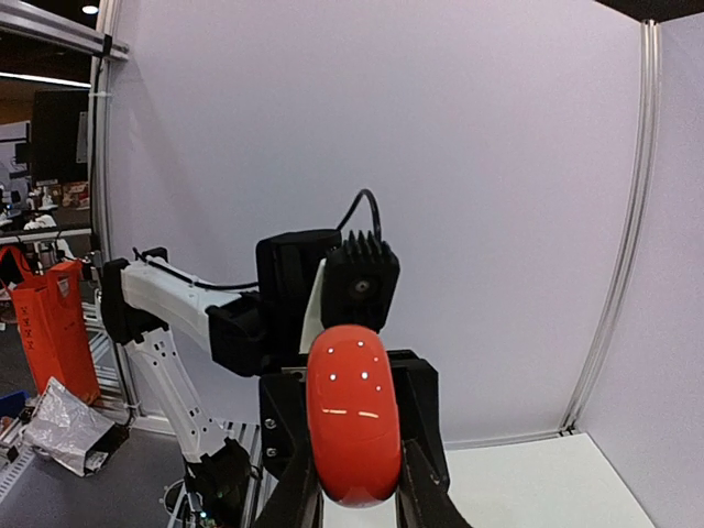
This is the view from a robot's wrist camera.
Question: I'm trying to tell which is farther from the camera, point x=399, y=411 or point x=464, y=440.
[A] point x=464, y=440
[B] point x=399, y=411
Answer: [A] point x=464, y=440

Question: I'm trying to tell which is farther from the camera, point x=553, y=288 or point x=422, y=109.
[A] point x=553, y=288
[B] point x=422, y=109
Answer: [A] point x=553, y=288

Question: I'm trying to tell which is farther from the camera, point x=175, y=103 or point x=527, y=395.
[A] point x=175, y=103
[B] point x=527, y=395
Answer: [B] point x=527, y=395

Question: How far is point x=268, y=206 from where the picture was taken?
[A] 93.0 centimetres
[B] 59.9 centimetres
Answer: [B] 59.9 centimetres

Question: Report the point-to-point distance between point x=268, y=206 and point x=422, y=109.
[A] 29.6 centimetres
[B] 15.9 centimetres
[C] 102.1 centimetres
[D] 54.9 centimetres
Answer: [A] 29.6 centimetres

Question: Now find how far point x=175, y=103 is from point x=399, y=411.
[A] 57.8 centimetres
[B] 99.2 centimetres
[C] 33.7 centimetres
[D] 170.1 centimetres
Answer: [A] 57.8 centimetres

